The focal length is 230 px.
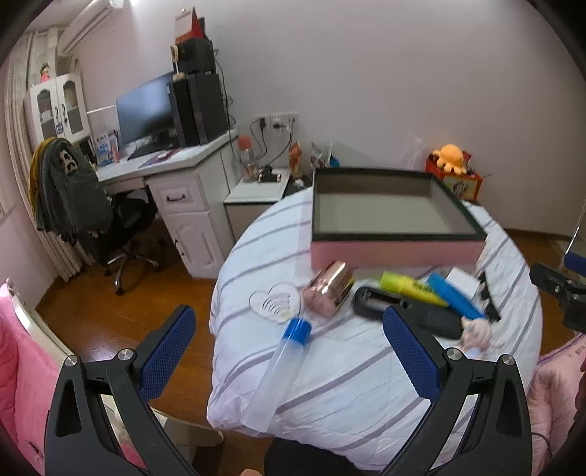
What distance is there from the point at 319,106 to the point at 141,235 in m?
1.75

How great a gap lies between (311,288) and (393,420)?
0.17 meters

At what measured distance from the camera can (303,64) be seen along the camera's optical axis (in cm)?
93.0

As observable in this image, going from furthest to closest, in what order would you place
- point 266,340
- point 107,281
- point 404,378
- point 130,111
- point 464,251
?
point 107,281, point 130,111, point 464,251, point 266,340, point 404,378

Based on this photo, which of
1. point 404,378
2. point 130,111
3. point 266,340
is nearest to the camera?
point 404,378

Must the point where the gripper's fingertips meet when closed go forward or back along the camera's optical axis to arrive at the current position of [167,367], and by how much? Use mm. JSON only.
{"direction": "back", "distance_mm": 57}

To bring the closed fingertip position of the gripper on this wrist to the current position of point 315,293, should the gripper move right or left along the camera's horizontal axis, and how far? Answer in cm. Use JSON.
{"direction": "right", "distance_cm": 3.1}

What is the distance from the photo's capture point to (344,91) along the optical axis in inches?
38.98

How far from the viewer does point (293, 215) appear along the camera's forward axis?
1.375 feet

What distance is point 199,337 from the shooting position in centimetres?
97.1

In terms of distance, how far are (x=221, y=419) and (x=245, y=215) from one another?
3.255 ft

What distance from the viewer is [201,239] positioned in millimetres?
1078

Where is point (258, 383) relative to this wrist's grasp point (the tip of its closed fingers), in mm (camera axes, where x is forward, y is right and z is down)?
(63, -29, 108)

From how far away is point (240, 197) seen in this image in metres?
1.12

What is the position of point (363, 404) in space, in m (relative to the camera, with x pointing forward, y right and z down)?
(0.161, 0.071, 0.153)

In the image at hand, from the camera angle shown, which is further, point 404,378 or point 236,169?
point 236,169

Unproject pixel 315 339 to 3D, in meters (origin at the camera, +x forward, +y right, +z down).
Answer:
(0.226, 0.030, 0.106)

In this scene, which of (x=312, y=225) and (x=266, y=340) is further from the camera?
(x=312, y=225)

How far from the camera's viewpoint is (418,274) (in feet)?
0.92

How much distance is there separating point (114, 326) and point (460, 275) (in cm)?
158.2

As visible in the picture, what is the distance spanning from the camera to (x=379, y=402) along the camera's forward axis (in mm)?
159

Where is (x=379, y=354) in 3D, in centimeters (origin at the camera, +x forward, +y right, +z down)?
(20.0, 9.7, 11.9)

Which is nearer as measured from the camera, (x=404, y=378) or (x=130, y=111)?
(x=404, y=378)

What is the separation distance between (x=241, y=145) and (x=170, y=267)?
3.013ft

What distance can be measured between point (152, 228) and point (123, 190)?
92.4cm

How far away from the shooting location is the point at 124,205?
3.616ft

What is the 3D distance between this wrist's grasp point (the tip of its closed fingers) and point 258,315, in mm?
140
